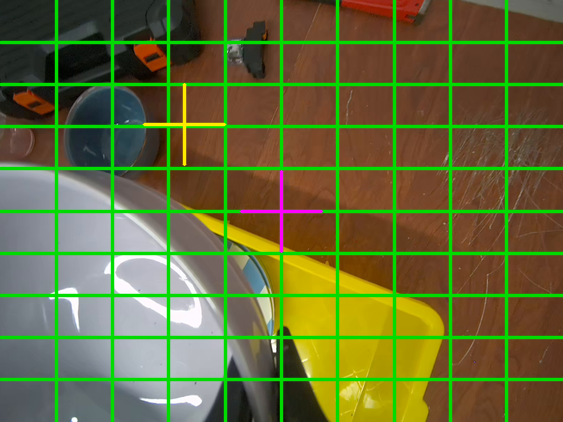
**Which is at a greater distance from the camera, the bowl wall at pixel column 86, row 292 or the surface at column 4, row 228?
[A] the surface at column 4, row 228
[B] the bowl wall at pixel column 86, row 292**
[B]

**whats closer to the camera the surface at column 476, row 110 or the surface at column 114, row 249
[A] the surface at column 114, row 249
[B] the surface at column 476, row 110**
[A]

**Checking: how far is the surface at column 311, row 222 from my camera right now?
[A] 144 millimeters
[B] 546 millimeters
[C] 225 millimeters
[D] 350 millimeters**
[D]

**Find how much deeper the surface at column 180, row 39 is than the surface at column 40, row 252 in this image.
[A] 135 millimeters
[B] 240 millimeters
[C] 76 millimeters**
[B]

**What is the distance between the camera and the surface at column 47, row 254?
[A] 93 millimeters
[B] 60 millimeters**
[A]

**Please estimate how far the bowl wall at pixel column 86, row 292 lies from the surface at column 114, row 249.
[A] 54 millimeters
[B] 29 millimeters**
[B]

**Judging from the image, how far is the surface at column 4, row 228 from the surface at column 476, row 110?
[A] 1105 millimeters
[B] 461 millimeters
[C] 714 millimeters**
[B]

